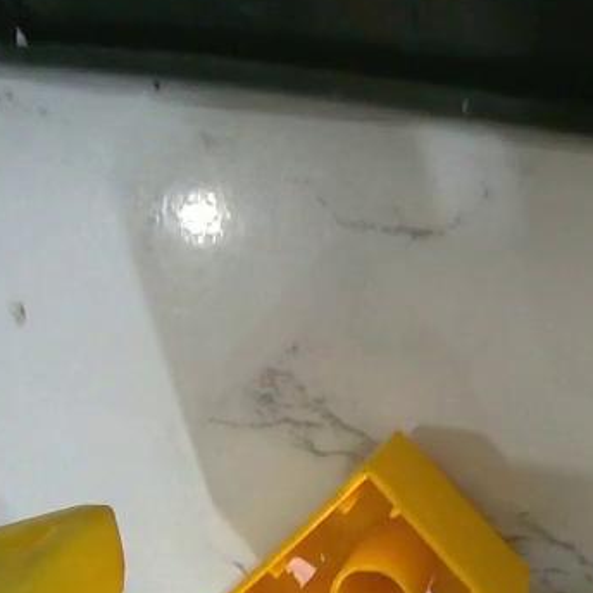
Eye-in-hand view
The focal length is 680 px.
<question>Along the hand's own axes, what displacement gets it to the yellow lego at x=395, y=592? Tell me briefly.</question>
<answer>0.004 m right, 0.013 m down and 0.003 m forward to reach the yellow lego at x=395, y=592.</answer>
